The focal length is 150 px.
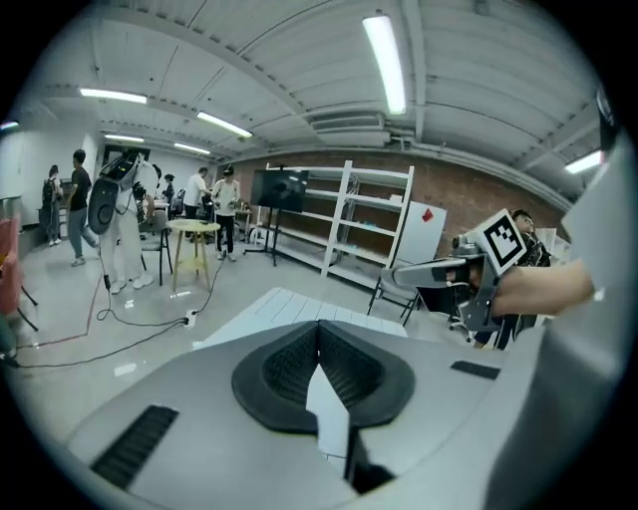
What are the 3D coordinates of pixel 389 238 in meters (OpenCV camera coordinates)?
(1.284, -0.183, 2.542)

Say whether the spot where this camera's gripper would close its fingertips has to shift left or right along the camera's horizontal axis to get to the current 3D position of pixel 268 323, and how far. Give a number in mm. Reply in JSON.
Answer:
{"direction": "left", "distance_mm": 174}

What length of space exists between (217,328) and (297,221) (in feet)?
9.46

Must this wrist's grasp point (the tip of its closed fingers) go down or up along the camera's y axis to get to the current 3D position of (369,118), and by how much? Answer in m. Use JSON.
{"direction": "up", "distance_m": 1.991}

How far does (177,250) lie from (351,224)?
7.761 feet

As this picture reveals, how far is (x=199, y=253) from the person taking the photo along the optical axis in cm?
235.3

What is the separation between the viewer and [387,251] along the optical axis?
2569 millimetres

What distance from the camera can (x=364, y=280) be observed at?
2375 mm

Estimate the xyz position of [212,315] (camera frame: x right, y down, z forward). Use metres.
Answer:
(-0.992, 0.632, 1.176)

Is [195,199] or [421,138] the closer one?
[421,138]

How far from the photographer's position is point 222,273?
1955mm

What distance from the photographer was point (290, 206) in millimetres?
2548

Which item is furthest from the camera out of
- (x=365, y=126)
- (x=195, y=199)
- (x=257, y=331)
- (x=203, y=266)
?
(x=195, y=199)

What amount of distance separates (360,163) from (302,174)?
1.24m

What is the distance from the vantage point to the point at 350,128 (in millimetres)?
2094

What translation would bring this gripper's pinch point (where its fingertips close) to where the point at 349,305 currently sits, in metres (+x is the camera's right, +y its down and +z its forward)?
(0.404, 0.691, 1.756)

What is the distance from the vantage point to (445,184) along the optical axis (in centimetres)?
199.4

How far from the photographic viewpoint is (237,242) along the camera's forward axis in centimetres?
354.8

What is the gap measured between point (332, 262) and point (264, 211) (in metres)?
2.02

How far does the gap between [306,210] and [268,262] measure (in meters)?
1.46

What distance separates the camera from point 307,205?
10.990 feet

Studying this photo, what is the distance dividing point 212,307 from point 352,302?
5.511 ft

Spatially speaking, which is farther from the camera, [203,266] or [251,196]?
[251,196]

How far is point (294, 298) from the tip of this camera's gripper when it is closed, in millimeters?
558

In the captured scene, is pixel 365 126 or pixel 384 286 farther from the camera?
pixel 365 126

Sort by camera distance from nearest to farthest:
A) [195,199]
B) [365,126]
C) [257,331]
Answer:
[257,331] < [365,126] < [195,199]

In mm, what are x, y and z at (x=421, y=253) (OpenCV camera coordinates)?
(1433, 68, 1839)
